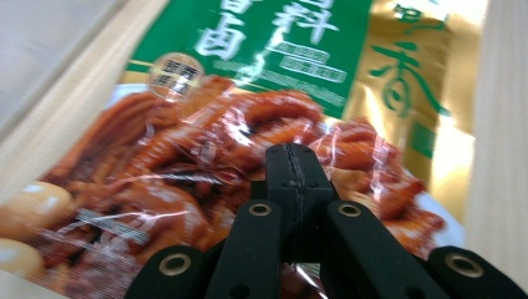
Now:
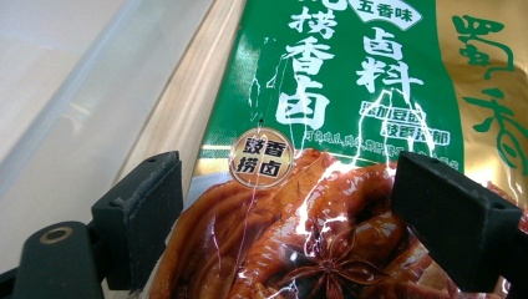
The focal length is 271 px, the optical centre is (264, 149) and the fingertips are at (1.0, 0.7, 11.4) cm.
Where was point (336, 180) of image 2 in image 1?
[231, 102]
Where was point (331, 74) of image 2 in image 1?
[256, 14]
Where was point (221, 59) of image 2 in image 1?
out of view
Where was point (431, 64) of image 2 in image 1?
[355, 15]
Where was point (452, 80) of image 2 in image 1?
[368, 30]
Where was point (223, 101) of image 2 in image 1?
[157, 28]
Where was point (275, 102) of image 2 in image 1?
[199, 35]
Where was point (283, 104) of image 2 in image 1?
[205, 37]
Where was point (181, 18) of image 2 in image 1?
out of view
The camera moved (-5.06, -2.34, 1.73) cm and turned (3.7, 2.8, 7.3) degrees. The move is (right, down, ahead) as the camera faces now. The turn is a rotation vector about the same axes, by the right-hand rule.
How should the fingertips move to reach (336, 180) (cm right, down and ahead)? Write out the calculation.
In image 1: (231, 102)
Lens distortion: small
Without the rotation = (231, 102) rotated by (-3.7, -2.8, -7.3) degrees = (213, 125)
Shift in x = 213 - 336 = -123 px
Pixels from centre = 213 - 264 = -51 px
Depth = (focal length × move right - pixels from centre × move ahead) / shift = (271 × (-5.06) - (-51) × 1.73) / (-123) = (-1371.26 - (-88.23)) / (-123) = -1283.03 / (-123) = 10.4 cm
Right of the camera = (x - centre x) × depth / focal length = (336 - 264) × 10.4 / 271 = 2.8 cm
Down from the camera = (y - centre y) × depth / focal length = (180 - 149) × 10.4 / 271 = 1.2 cm
From the fingertips = (right, down, depth) - fingertips = (2.8, 1.2, 10.4) - (1.0, 0.7, 11.4) = (1.8, 0.5, -1.0) cm
Between the fingers? yes
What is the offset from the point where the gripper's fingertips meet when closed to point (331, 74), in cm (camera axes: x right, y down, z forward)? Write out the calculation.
In image 1: (256, 14)
Lens distortion: small
Without the rotation = (256, 14) rotated by (-3.7, -2.8, -7.3) degrees = (228, 38)
Shift in x = 228 - 331 = -103 px
Pixels from centre = 228 - 264 = -36 px
Depth = (focal length × move right - pixels from centre × move ahead) / shift = (271 × (-5.06) - (-36) × 1.73) / (-103) = (-1371.26 - (-62.28)) / (-103) = -1308.98 / (-103) = 12.7 cm
Right of the camera = (x - centre x) × depth / focal length = (331 - 264) × 12.7 / 271 = 3.1 cm
Down from the camera = (y - centre y) × depth / focal length = (74 - 149) × 12.7 / 271 = -3.5 cm
From the fingertips = (right, down, depth) - fingertips = (3.1, -3.5, 12.7) - (1.0, 0.7, 11.4) = (2.1, -4.2, 1.3) cm
Between the fingers? no
